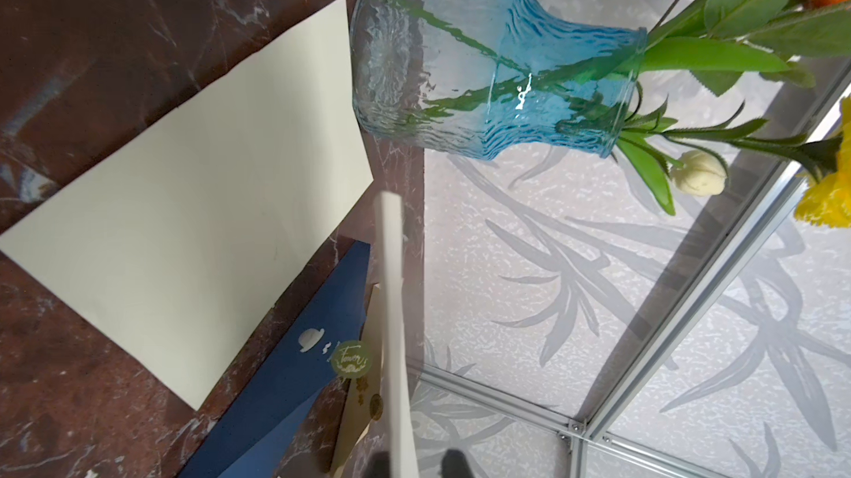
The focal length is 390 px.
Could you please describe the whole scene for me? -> The view is turned sideways and shows a dark reddish-brown marbled surface with a blank cream sheet, a navy envelope and a tan item with seals on it. A blue-tinted glass vase of flowers stands nearby, in front of pale panels with a grey leaf pattern and a metal frame. A blurry pale strip and the dark tips of the gripper appear in the foreground.
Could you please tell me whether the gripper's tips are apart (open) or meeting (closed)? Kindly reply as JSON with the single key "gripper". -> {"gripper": "open"}
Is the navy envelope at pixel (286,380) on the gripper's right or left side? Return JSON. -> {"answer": "left"}
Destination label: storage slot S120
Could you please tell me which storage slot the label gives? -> Slot S120
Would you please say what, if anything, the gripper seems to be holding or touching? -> Apparently a thin, pale, strip-like object
